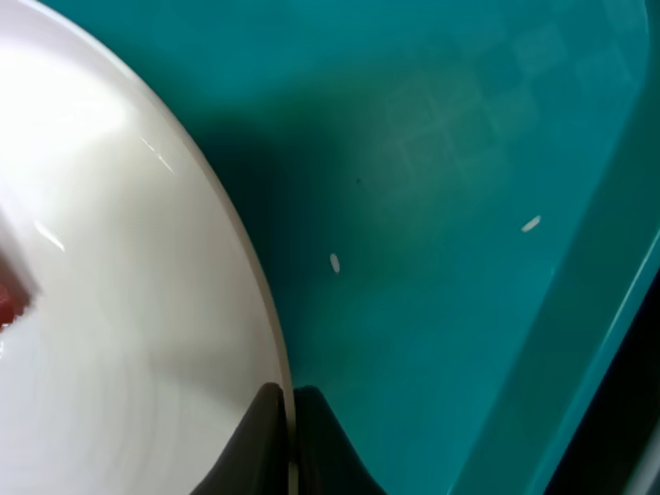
Between the spot at pixel (26, 37) and the spot at pixel (29, 156), what's the distance in centimeters? Roughly is fine.
Answer: 3
Which one is deeper in the image, the spot at pixel (26, 37) or the spot at pixel (505, 242)?
Answer: spot at pixel (505, 242)
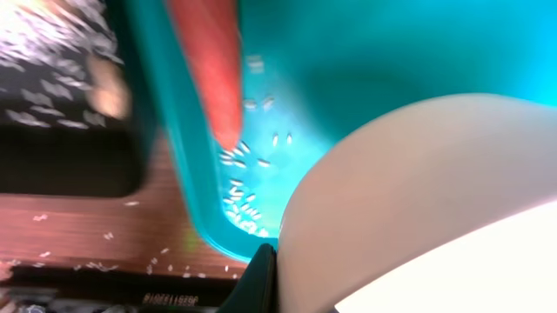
Between the spot at pixel (145, 137) and the spot at pixel (325, 148), what's the distance in centimeters? Roughly is fine.
Answer: 10
Which one is deeper in the image, the spot at pixel (114, 300) or the spot at pixel (145, 137)?
Answer: spot at pixel (114, 300)
